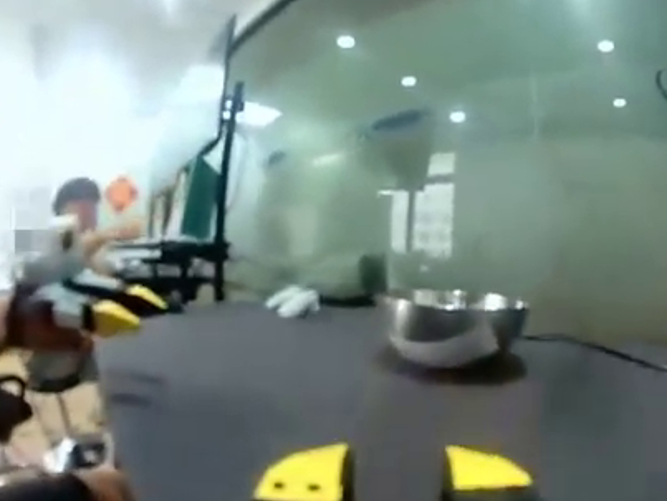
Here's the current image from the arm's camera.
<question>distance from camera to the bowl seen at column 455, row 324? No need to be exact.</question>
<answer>About 34 centimetres</answer>
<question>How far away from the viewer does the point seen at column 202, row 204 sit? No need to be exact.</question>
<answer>About 106 centimetres</answer>
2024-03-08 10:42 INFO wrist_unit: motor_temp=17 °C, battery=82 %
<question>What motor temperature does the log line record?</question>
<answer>The log line records a motor temperature of 17 °C.</answer>
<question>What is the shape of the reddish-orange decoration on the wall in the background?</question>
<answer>Roughly a diamond</answer>
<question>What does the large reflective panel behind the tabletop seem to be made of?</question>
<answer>It seems to be made of glass.</answer>
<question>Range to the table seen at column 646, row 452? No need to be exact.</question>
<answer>About 15 centimetres</answer>
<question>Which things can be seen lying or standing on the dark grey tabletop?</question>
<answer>A bowl, a crumpled white item and a dark cable are on the tabletop.</answer>
